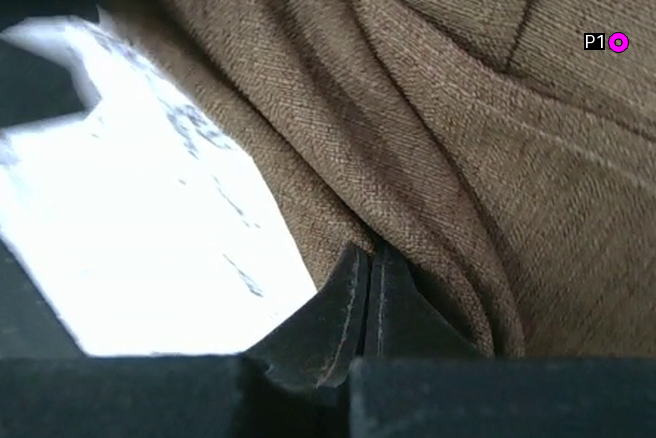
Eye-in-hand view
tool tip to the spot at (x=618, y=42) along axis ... 6 millimetres
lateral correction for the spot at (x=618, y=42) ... right
